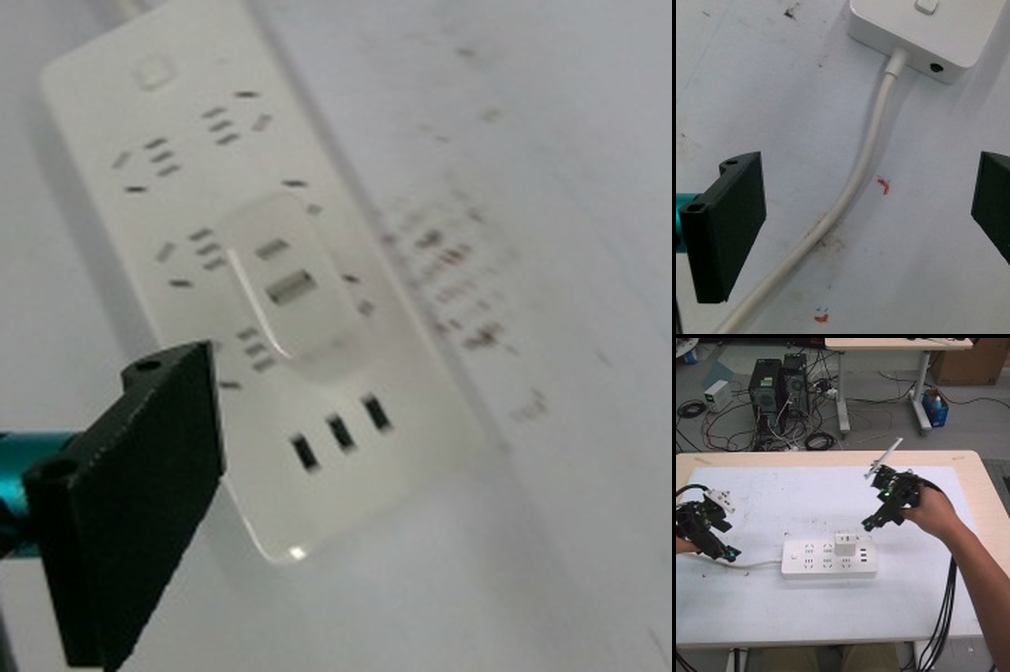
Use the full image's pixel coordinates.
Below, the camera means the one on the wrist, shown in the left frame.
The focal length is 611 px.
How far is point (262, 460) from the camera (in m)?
0.207
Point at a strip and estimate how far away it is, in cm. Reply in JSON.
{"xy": [158, 127], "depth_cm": 23.2}
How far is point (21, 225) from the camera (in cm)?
25.9
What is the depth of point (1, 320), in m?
0.251
